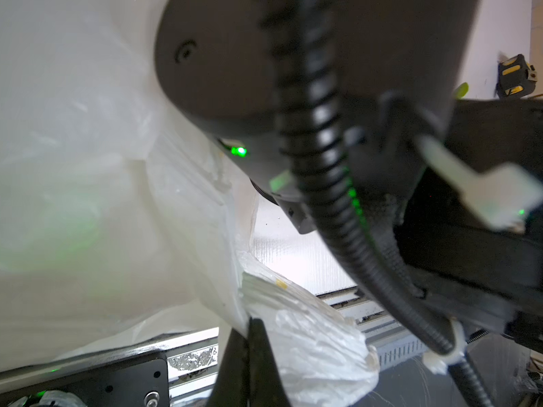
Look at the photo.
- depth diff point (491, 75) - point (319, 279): 164 mm.
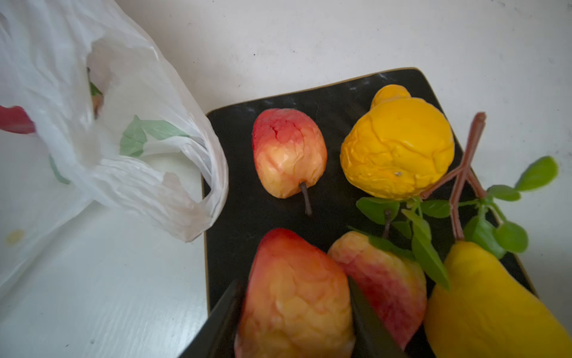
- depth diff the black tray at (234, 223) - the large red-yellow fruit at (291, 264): 75 mm.
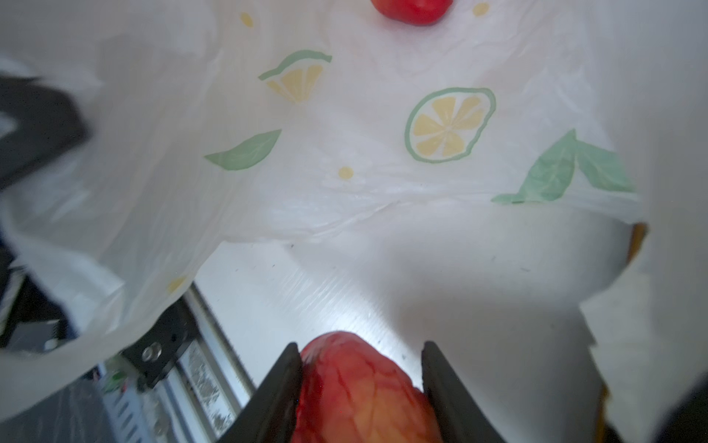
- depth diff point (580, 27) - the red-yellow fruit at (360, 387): 96 mm.
